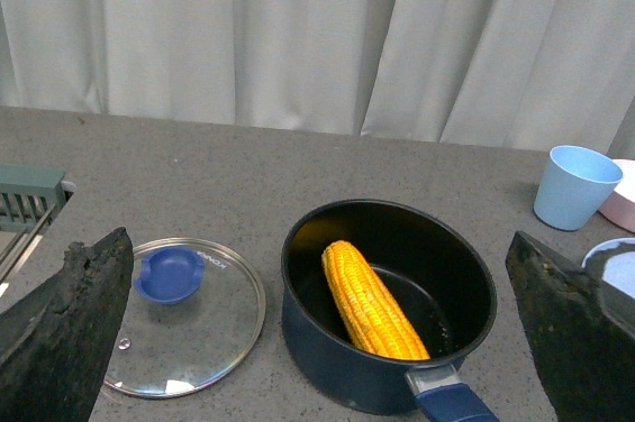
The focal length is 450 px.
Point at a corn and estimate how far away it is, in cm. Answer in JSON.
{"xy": [381, 330], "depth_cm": 33.9}
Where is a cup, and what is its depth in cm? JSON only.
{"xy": [581, 177], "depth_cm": 49.8}
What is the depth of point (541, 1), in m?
0.566
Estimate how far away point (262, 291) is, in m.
0.435
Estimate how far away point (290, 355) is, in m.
0.385
